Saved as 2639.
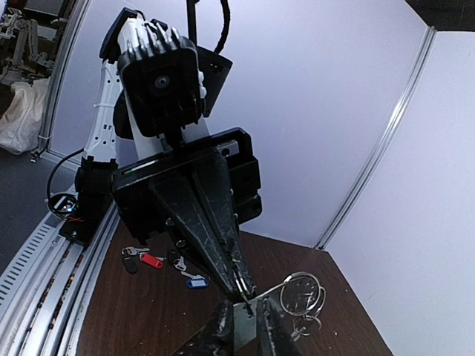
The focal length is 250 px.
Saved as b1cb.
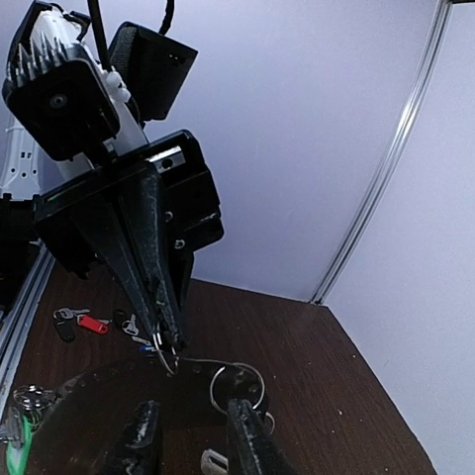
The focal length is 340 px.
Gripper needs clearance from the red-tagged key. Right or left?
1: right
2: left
1
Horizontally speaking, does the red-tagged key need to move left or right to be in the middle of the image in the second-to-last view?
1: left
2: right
2
